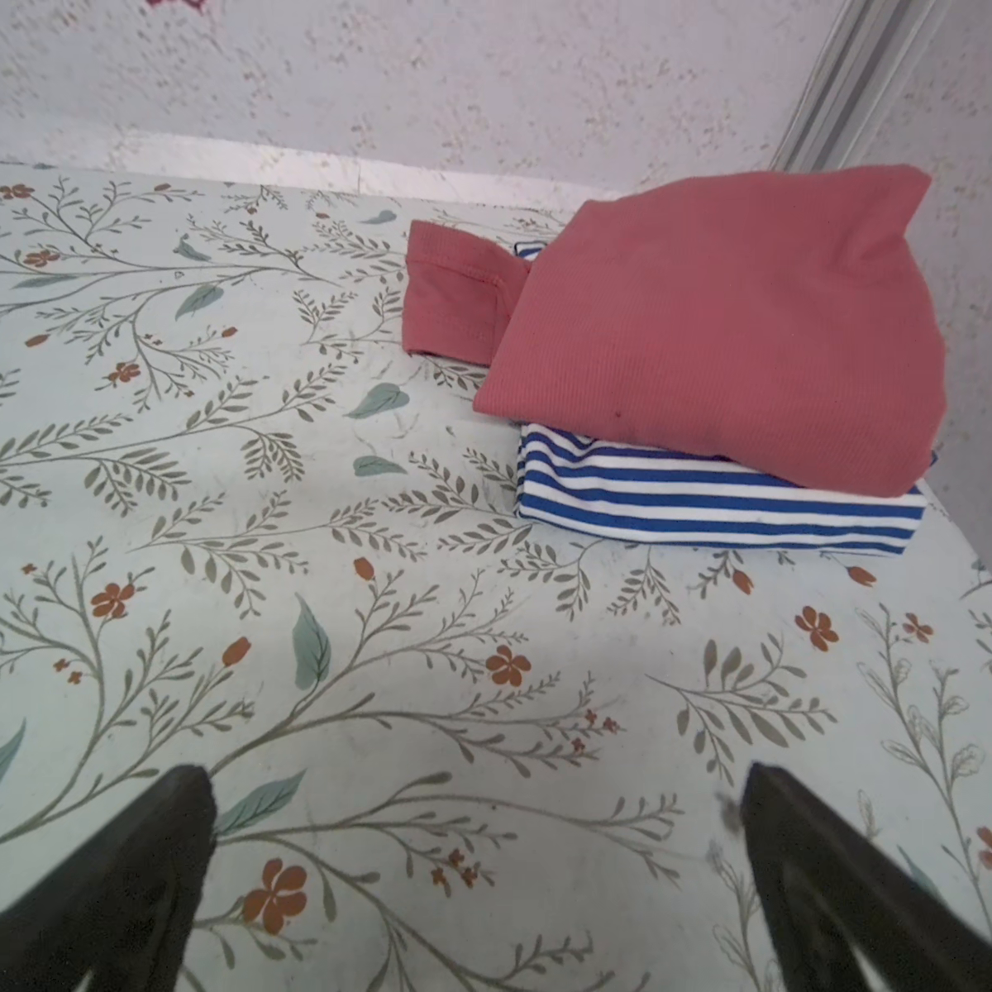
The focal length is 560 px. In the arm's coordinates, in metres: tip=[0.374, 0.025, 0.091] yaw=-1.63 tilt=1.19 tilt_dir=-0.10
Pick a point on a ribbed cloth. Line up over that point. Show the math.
Ribbed cloth: at (598, 487)
Spot straight below the gripper: (444, 880)
Gap right in the image ~ 0.056 m
Gap up in the image ~ 0.122 m
Image right, in the arm's axes = (cos(yaw), sin(yaw)) = (cos(-1.63), sin(-1.63)) = (-0.059, -0.998)
Image up, in the arm's axes = (-sin(yaw), cos(yaw)) = (0.998, -0.059)
Move = gap right * image right + gap up * image up = 0.056 * (-0.059, -0.998) + 0.122 * (0.998, -0.059) = (0.118, -0.063) m
Target = tip + move = (0.374, 0.025) + (0.118, -0.063) = (0.492, -0.038) m
Length of the move = sqrt(0.118**2 + (-0.063)**2) = 0.134 m
Already lined up (within 0.02 m)? 0.134 >= 0.02, so no
